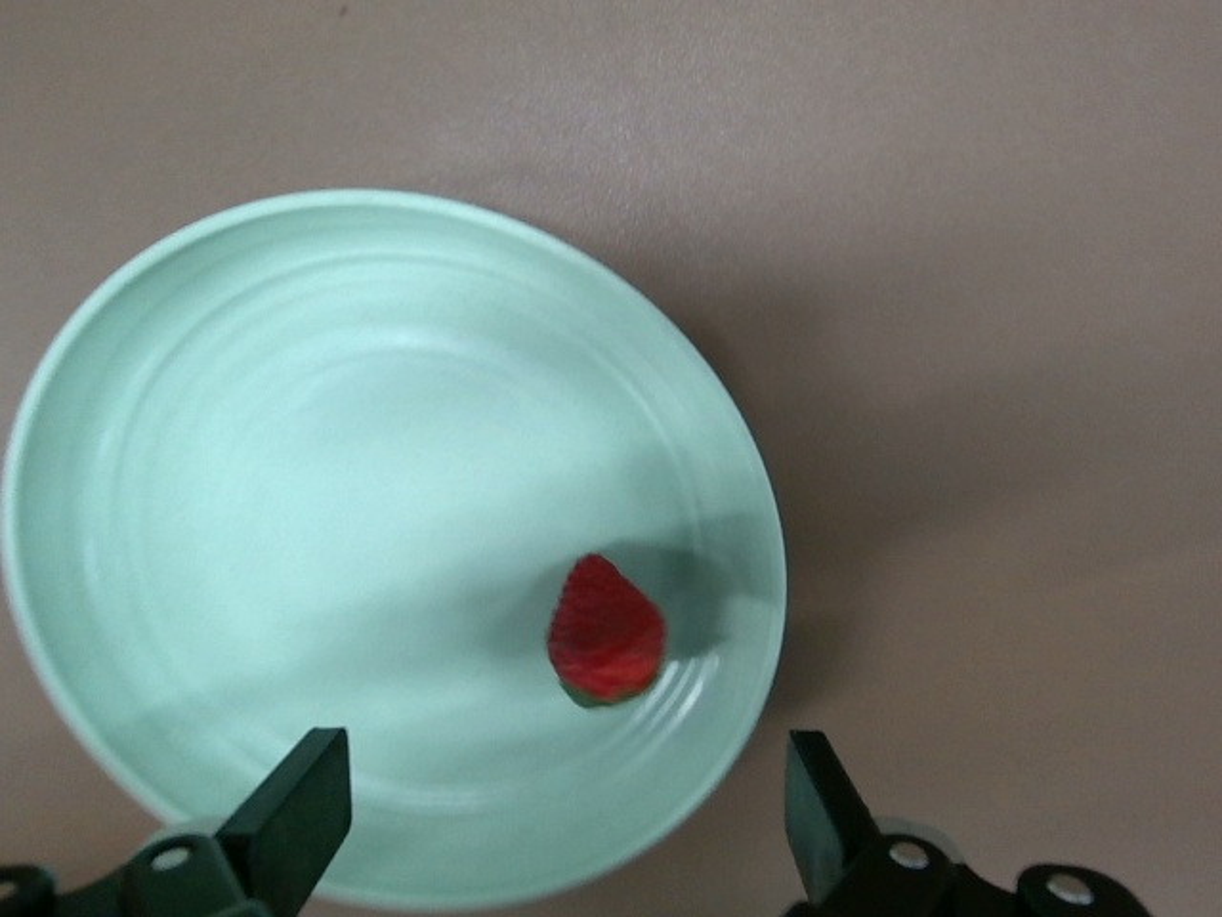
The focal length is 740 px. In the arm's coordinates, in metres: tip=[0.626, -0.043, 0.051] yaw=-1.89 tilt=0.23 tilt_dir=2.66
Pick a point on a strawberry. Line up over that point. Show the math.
Strawberry: pixel (608, 631)
Where the gripper would land: (578, 686)
Gap right in the picture ≈ 0.007 m
Gap up in the picture ≈ 0.013 m
Picture right, in the arm's axes = (cos(yaw), sin(yaw)) = (cos(-1.89), sin(-1.89)) = (-0.314, -0.949)
Picture up, in the arm's axes = (-sin(yaw), cos(yaw)) = (0.949, -0.314)
Move = gap right × picture right + gap up × picture up = 0.007 × (-0.314, -0.949) + 0.013 × (0.949, -0.314) = (0.010, -0.011) m
New position = tip + move = (0.626, -0.043) + (0.010, -0.011) = (0.636, -0.054) m
Distance to move = √(0.010² + (-0.011)²) = 0.015 m
Lined up to begin with (within 0.02 m)? 0.015 < 0.02, so yes
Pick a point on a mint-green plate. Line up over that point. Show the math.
Mint-green plate: pixel (325, 447)
Where the gripper would land: (578, 686)
Gap right in the picture ≈ -0.068 m
Gap up in the picture ≈ 0.056 m
Picture right, in the arm's axes = (cos(yaw), sin(yaw)) = (cos(-1.89), sin(-1.89)) = (-0.314, -0.949)
Picture up, in the arm's axes = (-sin(yaw), cos(yaw)) = (0.949, -0.314)
Move = gap right × picture right + gap up × picture up = -0.068 × (-0.314, -0.949) + 0.056 × (0.949, -0.314) = (0.074, 0.047) m
New position = tip + move = (0.626, -0.043) + (0.074, 0.047) = (0.700, 0.004) m
Distance to move = √(0.074² + 0.047²) = 0.088 m
Lined up to begin with (within 0.02 m)? 0.088 ≥ 0.02, so no
